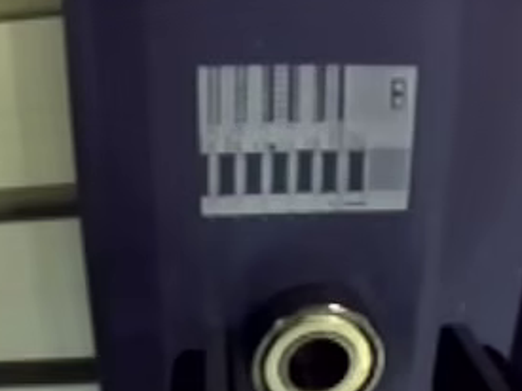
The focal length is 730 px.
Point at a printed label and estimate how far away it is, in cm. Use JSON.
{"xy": [306, 139], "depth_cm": 16.3}
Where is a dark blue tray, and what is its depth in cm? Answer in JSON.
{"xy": [149, 126], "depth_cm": 15.9}
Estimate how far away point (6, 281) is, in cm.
18.4
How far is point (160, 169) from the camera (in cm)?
16.5
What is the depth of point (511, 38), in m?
0.154
